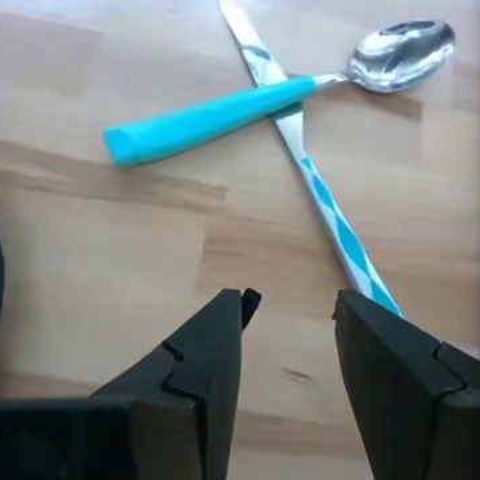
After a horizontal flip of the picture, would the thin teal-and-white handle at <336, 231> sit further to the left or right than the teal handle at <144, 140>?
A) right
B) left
B
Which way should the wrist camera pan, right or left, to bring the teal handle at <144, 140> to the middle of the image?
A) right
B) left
B
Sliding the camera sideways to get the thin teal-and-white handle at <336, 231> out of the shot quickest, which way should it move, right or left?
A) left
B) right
A
